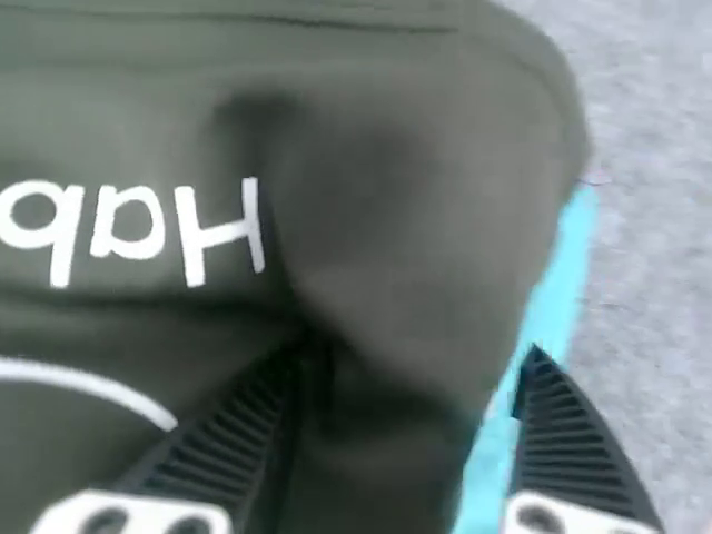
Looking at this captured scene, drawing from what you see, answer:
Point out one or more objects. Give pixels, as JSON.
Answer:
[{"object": "dark green shirt", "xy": [333, 134]}]

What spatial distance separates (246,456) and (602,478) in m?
0.06

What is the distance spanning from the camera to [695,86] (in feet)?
0.72

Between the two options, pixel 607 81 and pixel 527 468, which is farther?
pixel 607 81

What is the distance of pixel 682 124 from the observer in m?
0.22

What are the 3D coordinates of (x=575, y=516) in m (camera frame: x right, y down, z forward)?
(0.032, 0.038, 0.077)

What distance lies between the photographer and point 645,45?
22.1 cm

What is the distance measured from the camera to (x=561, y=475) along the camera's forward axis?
0.284 ft

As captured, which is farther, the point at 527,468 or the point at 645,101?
the point at 645,101

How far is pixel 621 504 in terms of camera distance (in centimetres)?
8.1

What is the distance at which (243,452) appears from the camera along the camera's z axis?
0.300 ft

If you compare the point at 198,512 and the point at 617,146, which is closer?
the point at 198,512

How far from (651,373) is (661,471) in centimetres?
3.8

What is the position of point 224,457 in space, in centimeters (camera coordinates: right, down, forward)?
(-2.5, 3.4, 8.9)

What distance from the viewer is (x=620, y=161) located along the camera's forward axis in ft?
0.70

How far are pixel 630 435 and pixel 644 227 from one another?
0.279 feet

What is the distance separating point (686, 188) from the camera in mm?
215

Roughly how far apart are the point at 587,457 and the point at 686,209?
16.6 centimetres
